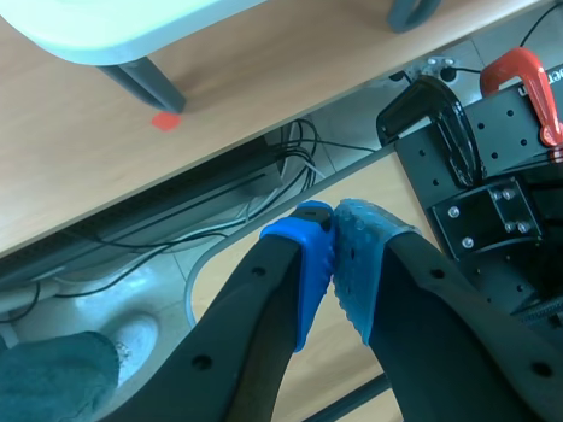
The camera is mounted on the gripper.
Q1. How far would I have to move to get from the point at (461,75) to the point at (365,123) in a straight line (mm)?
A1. 252 mm

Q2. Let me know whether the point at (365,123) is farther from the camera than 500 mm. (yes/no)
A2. yes

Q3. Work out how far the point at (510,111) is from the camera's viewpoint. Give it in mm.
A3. 429 mm

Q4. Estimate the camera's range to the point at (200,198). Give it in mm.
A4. 646 mm

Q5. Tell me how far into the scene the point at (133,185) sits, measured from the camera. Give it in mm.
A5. 459 mm

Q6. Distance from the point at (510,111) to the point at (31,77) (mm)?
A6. 456 mm

